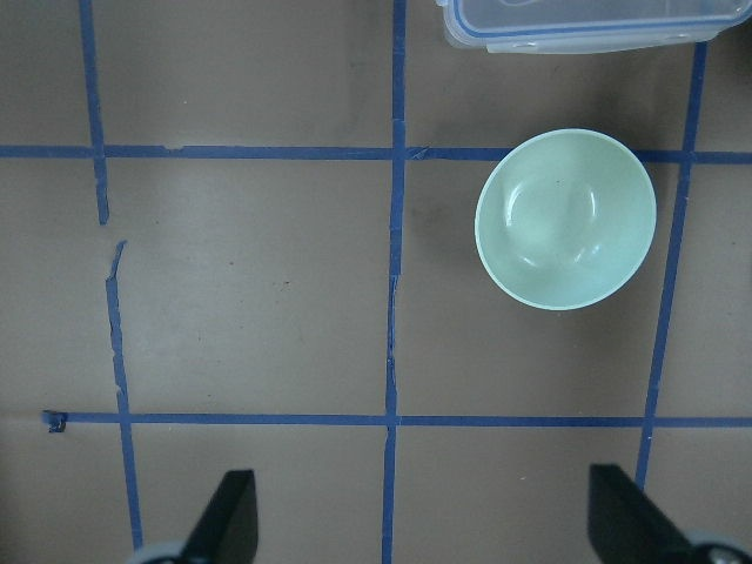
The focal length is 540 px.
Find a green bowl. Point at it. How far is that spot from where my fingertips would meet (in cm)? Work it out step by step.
Where the fingertips would meet: at (419, 482), depth ≈ 16.0 cm
Green bowl: at (565, 214), depth ≈ 45.8 cm
Ahead = object depth - fingertip depth = 45.8 - 16.0 = 29.8 cm
Right of the fingertips ≈ 14.3 cm
Down from the fingertips ≈ -11.4 cm
Straight-line distance = √(ahead² + right² + down²) = √(29.8² + 14.3² + (-11.4)²) = 35.0 cm
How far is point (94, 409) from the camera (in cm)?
50.1
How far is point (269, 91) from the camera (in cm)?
43.7
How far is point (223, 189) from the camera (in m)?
0.455
